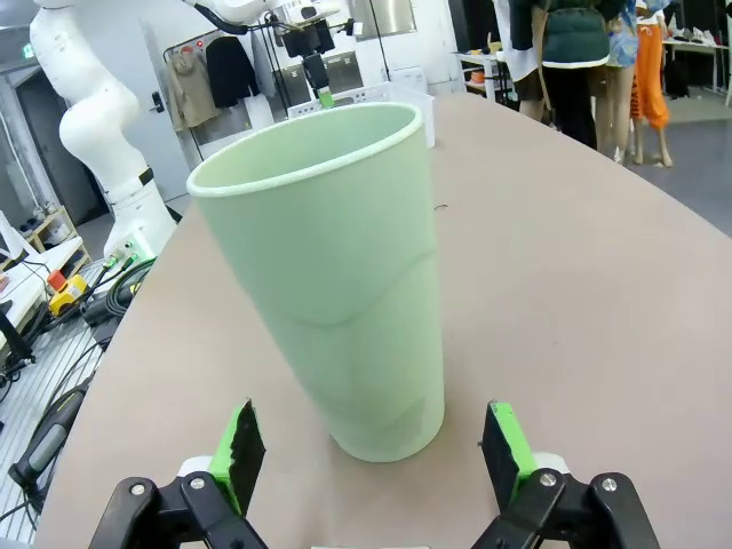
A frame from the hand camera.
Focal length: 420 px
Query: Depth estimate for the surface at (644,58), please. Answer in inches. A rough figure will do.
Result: I'd estimate 70 in.
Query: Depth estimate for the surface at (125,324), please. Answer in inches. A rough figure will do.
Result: I'd estimate 15 in.
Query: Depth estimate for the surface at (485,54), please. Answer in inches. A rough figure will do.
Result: I'd estimate 104 in.
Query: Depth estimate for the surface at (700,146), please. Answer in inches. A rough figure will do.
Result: I'd estimate 92 in.
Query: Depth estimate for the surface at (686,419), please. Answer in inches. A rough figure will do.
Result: I'd estimate 7 in.
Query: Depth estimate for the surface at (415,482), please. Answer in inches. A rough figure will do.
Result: I'd estimate 8 in.
